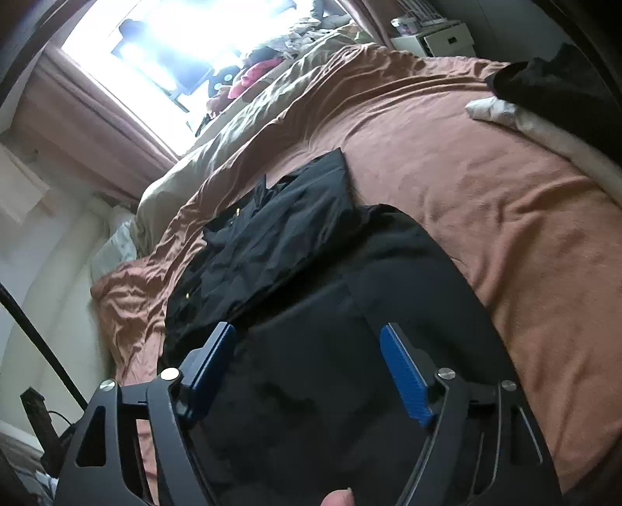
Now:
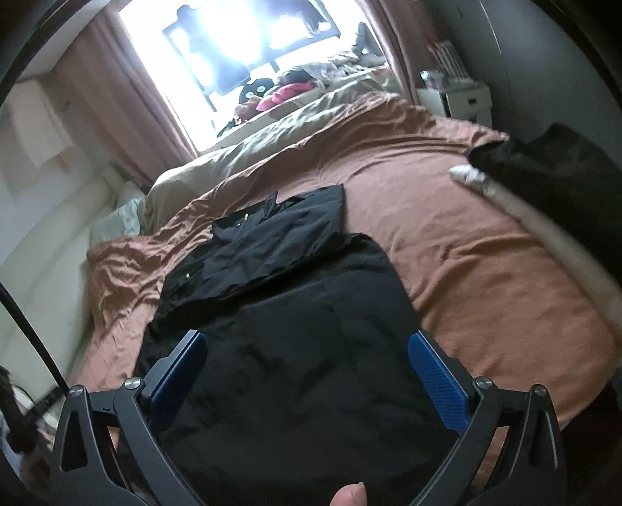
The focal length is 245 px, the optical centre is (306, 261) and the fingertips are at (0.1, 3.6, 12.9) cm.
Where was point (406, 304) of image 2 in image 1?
[467, 298]
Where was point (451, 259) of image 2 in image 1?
[509, 221]
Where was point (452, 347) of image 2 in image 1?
[535, 350]
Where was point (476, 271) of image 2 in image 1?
[544, 233]
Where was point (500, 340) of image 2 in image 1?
[587, 328]
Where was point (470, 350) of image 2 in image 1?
[557, 350]
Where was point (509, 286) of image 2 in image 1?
[584, 249]
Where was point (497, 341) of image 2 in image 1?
[583, 331]
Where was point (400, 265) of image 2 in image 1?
[445, 240]
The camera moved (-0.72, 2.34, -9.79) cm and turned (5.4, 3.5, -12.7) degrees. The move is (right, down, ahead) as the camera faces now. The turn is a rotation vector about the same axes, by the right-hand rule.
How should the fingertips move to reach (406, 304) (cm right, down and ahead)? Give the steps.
Same point in image 1: (467, 298)
Lens distortion: too large to triangulate
Depth by eye ≈ 26.7 cm
Right of the camera ≈ 11.7 cm
Down from the camera ≈ 5.0 cm
Offset = (right, down, depth) - fingertips = (11.7, 5.0, 26.7) - (0.1, 3.6, 12.9) = (11.6, 1.4, 13.8) cm
Between the fingers? no
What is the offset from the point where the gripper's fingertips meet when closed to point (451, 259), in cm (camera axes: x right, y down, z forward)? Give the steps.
Same point in image 1: (509, 221)
Lens distortion: too large to triangulate
Depth by eye ≈ 28.0 cm
Right of the camera ≈ 19.0 cm
Down from the camera ≈ -0.4 cm
Offset = (right, down, depth) - fingertips = (19.0, -0.4, 28.0) - (0.1, 3.6, 12.9) = (18.9, -4.0, 15.1) cm
Between the fingers? no
